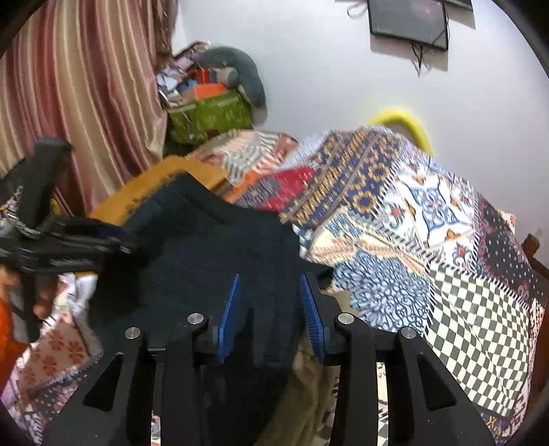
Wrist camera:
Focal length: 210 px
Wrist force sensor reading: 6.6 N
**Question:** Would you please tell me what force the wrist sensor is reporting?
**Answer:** 6.6 N

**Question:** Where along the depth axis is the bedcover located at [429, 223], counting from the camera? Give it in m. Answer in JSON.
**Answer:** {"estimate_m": 0.288}

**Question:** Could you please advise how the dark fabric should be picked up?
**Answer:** Pinch a raised fold gently and lift slowly so that it doesn't snag or drag the covers beneath.

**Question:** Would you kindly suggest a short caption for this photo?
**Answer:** Gripper reaching for dark clothing on a bed

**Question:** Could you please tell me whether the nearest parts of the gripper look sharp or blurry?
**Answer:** The nearest gripper parts, especially at the left edge, look somewhat blurry.

